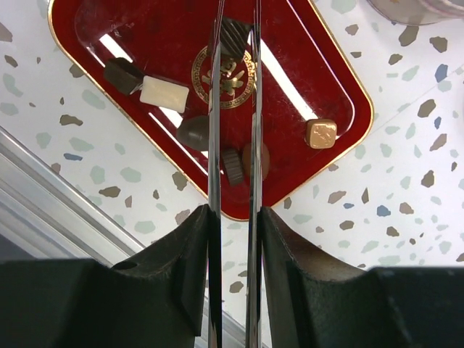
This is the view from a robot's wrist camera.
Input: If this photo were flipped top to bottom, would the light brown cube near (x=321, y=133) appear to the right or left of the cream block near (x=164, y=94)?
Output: right
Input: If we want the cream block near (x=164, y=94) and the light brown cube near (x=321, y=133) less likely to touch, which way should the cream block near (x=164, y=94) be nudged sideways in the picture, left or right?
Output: left
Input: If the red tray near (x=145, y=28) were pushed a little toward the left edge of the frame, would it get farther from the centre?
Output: yes
